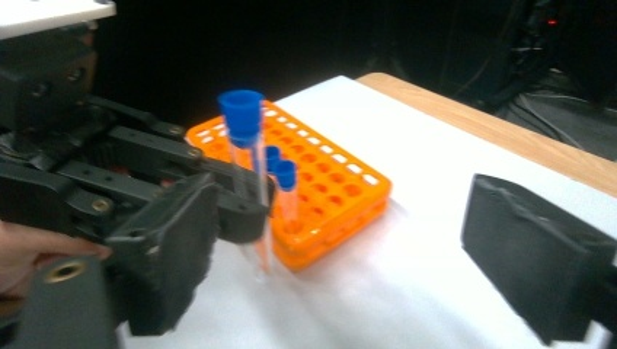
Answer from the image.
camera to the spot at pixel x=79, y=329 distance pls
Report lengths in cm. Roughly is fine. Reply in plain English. I'd say 5 centimeters.
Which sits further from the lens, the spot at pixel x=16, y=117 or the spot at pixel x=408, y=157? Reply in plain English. Looks like the spot at pixel x=408, y=157.
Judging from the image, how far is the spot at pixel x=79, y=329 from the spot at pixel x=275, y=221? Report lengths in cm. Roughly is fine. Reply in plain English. Close to 23 centimeters.
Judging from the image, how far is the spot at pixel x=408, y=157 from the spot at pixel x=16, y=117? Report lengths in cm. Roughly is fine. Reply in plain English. About 37 centimeters, straight-line.
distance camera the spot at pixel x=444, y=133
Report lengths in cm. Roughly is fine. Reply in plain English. Estimated at 44 centimeters.
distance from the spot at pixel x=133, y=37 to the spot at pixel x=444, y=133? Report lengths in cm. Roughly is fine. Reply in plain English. They're about 86 centimeters apart.
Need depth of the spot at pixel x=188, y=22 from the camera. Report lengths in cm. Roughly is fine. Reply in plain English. Looks like 95 centimeters.
